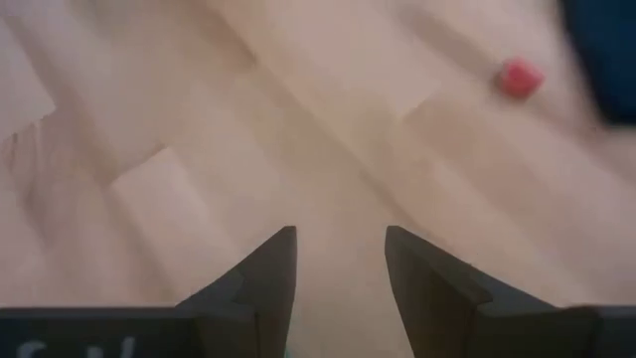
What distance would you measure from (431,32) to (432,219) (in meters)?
0.158

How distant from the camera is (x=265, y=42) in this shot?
0.257 m

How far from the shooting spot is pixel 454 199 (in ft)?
0.665

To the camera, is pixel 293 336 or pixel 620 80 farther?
pixel 620 80

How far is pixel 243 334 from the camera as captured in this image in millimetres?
49

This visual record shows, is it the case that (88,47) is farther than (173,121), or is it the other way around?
(88,47)

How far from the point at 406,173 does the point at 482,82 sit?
9.9 cm

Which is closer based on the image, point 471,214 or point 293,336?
point 293,336

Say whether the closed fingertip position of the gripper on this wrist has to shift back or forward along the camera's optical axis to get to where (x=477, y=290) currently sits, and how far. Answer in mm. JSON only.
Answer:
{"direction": "back", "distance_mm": 46}

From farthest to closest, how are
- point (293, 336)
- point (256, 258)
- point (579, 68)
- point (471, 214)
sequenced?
point (579, 68)
point (471, 214)
point (293, 336)
point (256, 258)

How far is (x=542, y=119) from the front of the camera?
8.83 inches

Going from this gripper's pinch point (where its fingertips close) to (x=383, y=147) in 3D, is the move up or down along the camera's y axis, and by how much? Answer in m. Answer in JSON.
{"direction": "up", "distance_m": 0.041}

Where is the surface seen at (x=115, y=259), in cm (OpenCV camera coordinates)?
(-12.0, 4.7, 19.2)

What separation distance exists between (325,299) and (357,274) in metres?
0.023

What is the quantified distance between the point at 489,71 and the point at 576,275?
15.1 cm

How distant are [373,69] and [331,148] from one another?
0.251ft

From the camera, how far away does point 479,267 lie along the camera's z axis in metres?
0.186

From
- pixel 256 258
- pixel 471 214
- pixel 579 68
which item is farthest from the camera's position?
pixel 579 68

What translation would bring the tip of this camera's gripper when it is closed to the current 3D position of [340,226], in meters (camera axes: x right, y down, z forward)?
(0.005, 0.009, 0.087)

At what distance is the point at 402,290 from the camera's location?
0.298ft

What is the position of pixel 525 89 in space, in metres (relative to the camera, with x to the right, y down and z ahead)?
(0.150, -0.066, 0.227)

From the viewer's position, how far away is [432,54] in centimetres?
24.9

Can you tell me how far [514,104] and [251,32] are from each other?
0.686 ft

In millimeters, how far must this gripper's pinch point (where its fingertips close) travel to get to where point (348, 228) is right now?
88

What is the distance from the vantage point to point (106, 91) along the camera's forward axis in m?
0.241

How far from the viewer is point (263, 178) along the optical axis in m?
0.210

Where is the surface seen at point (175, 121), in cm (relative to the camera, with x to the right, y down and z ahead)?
(-10.0, -4.2, 22.9)
